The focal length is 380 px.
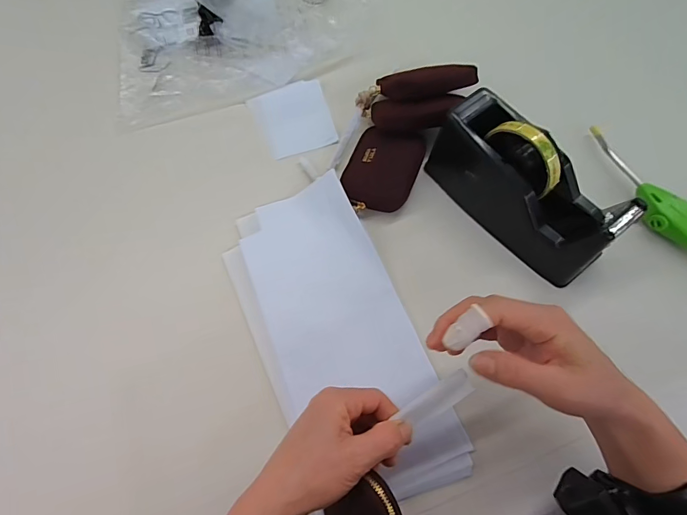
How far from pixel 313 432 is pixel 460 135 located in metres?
0.306

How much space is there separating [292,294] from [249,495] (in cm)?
19.5

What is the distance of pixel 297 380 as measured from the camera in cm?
36.7

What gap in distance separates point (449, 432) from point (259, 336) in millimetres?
204

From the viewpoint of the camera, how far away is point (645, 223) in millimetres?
408

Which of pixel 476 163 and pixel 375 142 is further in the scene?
pixel 375 142

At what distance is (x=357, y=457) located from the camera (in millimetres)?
244

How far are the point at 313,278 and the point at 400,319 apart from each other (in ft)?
0.333

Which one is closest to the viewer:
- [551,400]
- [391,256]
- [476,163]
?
[551,400]

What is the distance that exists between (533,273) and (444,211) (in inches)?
4.54

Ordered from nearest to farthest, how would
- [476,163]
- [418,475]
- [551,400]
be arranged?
1. [551,400]
2. [418,475]
3. [476,163]

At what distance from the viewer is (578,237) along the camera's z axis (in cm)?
34.7

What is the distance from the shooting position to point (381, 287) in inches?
15.61

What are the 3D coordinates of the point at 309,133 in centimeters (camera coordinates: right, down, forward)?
(-4.4, -16.0, 48.7)

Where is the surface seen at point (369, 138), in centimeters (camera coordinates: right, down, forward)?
(3.1, -14.3, 45.7)

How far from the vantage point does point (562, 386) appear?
24.1cm

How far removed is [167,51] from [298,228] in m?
0.350

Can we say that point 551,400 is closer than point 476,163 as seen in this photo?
Yes

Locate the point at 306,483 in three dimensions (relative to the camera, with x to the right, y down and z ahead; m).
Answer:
(-0.023, 0.141, 0.232)

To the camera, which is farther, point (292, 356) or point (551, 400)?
point (292, 356)

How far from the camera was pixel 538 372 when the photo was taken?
24.1 cm

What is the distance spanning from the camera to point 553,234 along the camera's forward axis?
369 millimetres

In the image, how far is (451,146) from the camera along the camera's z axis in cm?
40.0
